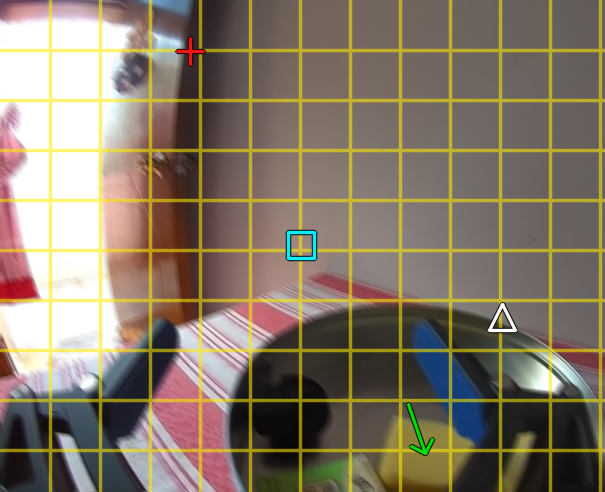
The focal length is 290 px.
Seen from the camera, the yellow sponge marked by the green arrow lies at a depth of 12 cm.
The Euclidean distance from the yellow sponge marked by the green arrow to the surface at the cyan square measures 48 cm.
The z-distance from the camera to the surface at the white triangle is 35 cm.
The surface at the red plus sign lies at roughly 58 cm from the camera.
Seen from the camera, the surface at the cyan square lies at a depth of 58 cm.
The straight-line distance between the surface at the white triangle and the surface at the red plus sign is 88 cm.
